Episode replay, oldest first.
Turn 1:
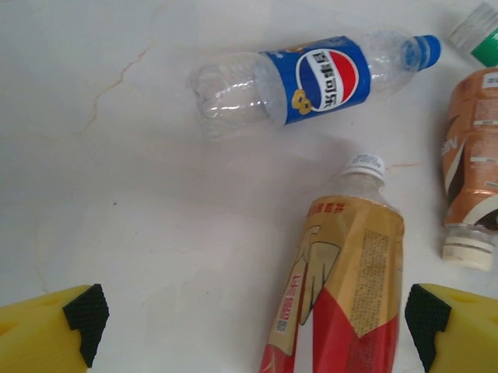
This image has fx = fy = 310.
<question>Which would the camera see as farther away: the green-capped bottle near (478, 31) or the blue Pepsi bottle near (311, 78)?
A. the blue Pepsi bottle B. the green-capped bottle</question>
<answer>B</answer>
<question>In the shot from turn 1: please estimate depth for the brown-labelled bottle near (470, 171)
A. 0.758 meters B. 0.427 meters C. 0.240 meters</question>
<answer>C</answer>
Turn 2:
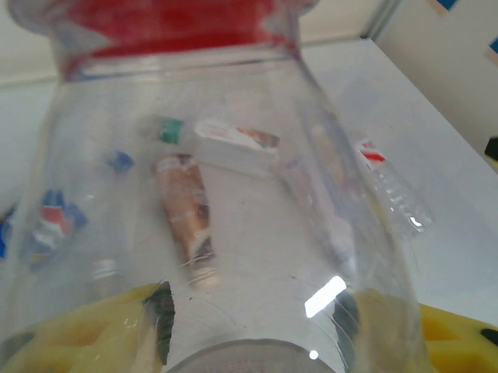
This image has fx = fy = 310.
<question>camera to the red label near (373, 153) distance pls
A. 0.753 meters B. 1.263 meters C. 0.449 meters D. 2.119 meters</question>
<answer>C</answer>
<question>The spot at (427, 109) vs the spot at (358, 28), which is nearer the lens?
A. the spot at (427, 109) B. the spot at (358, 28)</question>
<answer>A</answer>
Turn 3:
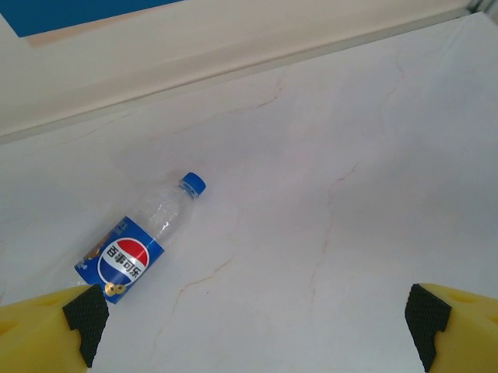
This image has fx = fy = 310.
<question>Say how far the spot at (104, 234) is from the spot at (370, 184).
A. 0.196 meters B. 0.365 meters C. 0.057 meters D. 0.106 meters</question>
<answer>B</answer>
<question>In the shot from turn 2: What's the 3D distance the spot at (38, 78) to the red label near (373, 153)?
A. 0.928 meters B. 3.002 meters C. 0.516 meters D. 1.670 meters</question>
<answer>C</answer>
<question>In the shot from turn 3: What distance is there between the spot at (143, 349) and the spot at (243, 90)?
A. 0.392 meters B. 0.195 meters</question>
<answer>A</answer>
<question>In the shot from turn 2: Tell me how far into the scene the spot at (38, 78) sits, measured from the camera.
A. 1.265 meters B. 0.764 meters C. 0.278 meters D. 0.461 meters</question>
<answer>D</answer>
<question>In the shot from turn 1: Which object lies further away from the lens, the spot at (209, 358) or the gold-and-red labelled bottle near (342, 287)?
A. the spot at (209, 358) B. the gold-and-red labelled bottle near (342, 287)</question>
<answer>A</answer>
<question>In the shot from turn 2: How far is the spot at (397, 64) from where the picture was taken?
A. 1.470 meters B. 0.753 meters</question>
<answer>B</answer>
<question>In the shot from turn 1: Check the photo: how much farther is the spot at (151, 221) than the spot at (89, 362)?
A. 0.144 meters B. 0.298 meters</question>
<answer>A</answer>
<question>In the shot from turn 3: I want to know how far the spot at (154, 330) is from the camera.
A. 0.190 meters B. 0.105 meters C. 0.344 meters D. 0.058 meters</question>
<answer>C</answer>
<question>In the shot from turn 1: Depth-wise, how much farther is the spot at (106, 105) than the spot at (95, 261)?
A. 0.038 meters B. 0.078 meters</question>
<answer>A</answer>
